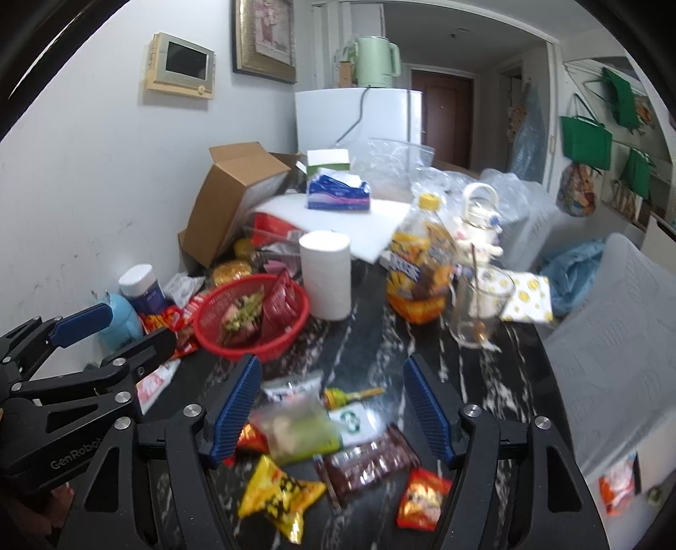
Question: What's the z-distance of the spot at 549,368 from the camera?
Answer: Roughly 29.9 cm from the viewpoint.

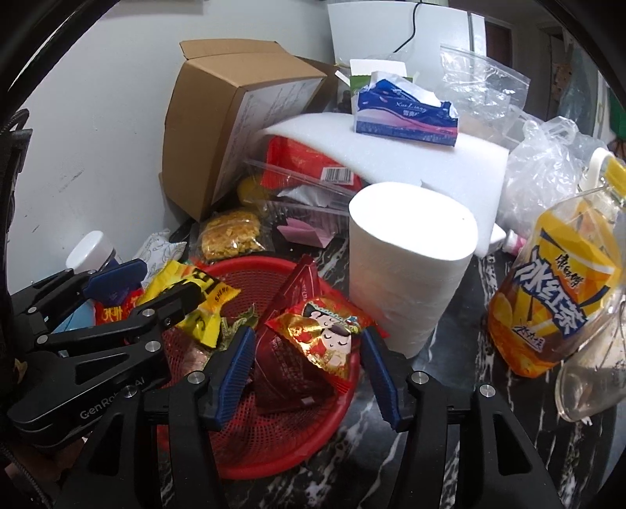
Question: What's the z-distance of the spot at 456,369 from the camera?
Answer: Roughly 17.2 cm from the viewpoint.

